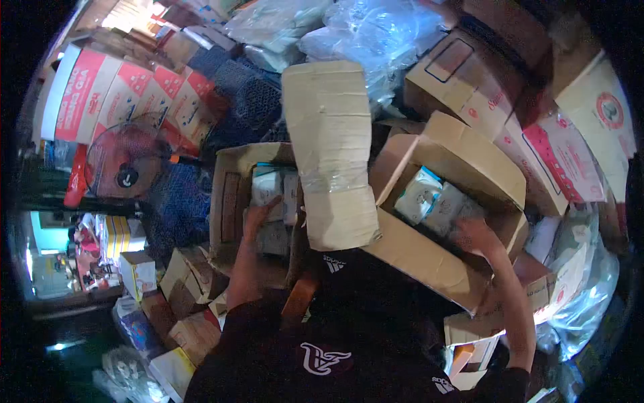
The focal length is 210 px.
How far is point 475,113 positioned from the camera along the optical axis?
47.4 cm

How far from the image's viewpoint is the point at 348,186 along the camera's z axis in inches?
14.73

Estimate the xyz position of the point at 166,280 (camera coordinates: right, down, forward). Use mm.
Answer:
(-900, 427, 838)

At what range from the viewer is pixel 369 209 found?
1.315ft

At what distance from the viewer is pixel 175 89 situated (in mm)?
788

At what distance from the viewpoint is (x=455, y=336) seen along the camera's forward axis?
1.040ft

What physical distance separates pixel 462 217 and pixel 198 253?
1.168 metres

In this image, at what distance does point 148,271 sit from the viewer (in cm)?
80.4

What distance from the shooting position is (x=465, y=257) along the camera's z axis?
1.206 ft

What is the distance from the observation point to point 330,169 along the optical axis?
1.192 feet

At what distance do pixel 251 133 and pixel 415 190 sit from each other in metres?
1.106

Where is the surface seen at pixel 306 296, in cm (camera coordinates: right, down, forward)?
(-4.7, 21.3, 43.9)

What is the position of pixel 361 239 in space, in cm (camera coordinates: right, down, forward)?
(6.7, 6.8, 39.1)

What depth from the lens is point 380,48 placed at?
50.7 cm
